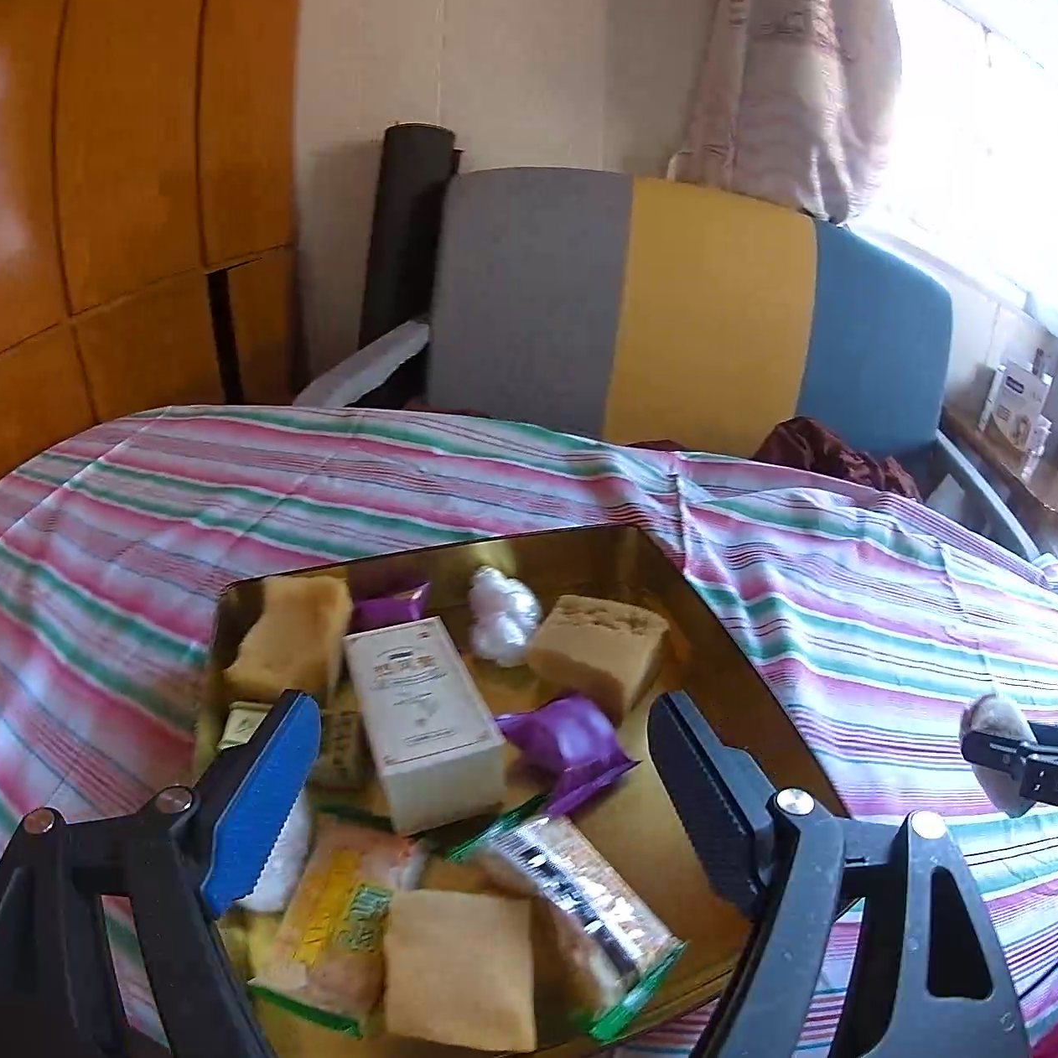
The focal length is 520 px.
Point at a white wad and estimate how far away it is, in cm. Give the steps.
Location: (501, 609)
Endpoints: (480, 658), (515, 579)
Span in pixels = sqrt((515 - 480)**2 + (658 - 579)**2) = 86 px
Actual span ~ 5.4 cm
Depth = focal length * actual span / span in pixels = 520 * 5.4 / 86 = 32.7 cm
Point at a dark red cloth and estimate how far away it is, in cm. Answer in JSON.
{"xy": [828, 459], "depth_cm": 62.9}
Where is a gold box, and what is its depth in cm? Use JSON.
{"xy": [745, 664], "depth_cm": 24.8}
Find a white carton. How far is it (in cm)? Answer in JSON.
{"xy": [422, 728], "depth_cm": 20.5}
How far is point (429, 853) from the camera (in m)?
0.207
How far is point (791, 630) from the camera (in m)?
0.323
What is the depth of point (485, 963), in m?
0.147
